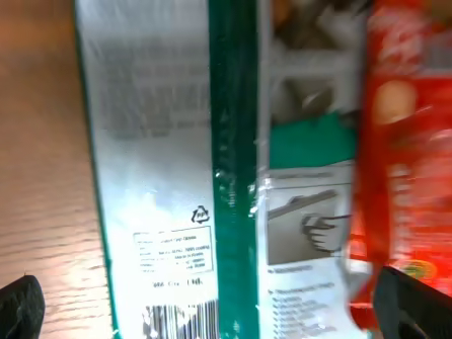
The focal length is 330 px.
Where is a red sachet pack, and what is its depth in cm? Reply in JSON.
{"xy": [442, 203], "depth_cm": 16.1}
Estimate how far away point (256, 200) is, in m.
0.147
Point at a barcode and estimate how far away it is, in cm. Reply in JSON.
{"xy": [180, 325], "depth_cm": 15.8}
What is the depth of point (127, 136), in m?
0.135
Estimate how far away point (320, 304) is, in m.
0.162
